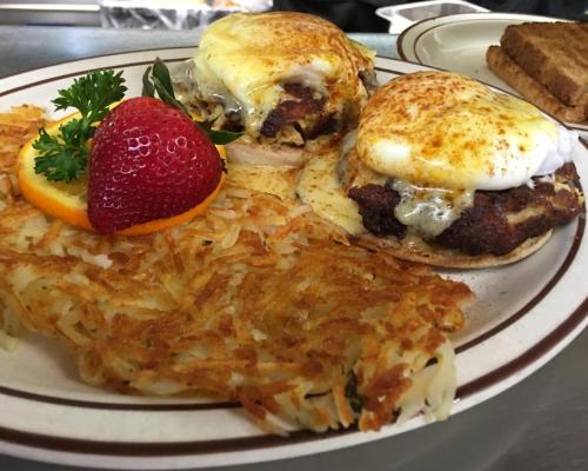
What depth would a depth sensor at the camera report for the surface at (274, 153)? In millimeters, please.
457
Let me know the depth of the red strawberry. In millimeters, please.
379
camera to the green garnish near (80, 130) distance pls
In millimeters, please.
400
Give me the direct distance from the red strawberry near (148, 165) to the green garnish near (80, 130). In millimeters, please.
39
